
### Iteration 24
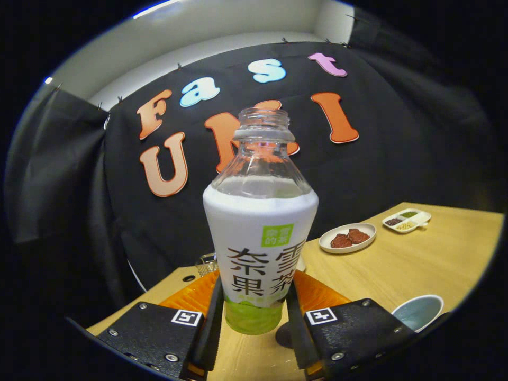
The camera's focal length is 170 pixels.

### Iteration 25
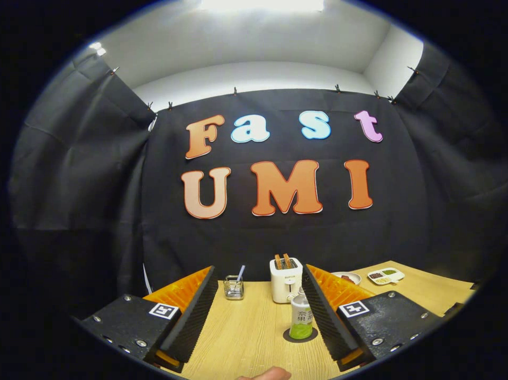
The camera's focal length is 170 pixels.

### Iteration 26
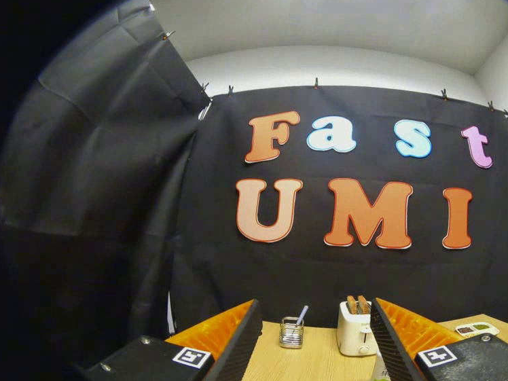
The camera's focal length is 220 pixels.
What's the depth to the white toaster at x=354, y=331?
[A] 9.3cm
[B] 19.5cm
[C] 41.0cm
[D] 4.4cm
C
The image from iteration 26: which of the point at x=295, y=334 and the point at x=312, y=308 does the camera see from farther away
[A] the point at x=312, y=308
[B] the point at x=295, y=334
A
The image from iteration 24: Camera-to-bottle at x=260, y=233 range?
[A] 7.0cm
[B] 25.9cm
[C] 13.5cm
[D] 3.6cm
A
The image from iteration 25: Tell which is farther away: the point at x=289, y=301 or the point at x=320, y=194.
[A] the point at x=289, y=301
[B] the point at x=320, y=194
B
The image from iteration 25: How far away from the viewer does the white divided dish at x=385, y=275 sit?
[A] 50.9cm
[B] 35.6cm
A
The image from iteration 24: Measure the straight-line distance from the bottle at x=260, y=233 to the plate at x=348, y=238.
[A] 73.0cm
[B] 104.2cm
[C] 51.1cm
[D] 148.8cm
C
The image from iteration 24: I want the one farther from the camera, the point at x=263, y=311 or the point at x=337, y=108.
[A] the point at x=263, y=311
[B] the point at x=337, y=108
B
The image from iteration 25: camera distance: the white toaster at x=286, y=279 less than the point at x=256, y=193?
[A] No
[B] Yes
B
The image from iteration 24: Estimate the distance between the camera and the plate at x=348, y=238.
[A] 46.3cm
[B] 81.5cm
A
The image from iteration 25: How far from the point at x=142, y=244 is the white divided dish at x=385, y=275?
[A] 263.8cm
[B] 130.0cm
B
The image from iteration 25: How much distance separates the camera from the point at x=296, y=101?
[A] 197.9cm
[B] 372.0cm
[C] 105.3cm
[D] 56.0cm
C
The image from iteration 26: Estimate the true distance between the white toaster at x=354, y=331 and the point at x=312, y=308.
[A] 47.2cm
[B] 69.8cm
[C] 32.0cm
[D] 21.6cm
C
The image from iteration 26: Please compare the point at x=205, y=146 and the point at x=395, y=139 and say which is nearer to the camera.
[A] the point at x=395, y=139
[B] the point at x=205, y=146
A
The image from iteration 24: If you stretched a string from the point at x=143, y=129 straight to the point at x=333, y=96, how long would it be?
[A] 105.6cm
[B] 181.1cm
A
